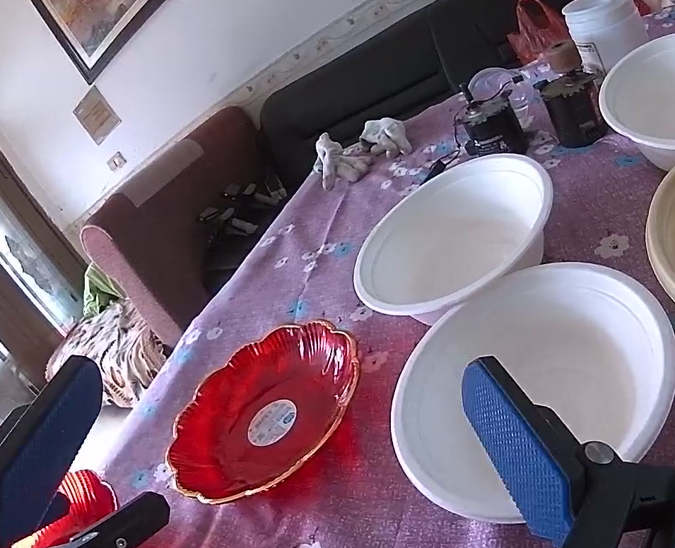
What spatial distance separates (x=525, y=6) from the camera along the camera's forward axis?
0.900m

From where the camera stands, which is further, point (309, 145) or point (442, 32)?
point (309, 145)

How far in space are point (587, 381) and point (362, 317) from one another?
198 millimetres

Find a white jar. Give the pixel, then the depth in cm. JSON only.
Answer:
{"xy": [604, 21], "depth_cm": 29.8}

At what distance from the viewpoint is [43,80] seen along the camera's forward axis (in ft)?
6.999

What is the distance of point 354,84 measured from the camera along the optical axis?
1.513 metres

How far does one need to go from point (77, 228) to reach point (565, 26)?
3385mm

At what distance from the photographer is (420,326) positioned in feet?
1.011

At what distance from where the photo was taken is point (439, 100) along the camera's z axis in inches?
55.29

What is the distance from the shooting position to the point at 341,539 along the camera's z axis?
19.9 centimetres

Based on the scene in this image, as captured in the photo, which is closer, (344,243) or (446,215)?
(446,215)

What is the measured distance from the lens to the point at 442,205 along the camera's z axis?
0.338m

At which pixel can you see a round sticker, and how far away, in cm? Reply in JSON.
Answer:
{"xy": [273, 423], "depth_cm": 31.0}

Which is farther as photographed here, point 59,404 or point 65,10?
point 65,10

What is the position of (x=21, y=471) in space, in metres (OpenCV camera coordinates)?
(-0.058, 0.040, 0.060)

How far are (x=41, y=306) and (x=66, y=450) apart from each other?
3400 millimetres

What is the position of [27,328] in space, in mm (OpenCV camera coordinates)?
(-2233, 461, 2570)

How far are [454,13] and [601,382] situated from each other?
4.758 ft

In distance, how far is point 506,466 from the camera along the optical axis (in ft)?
0.289
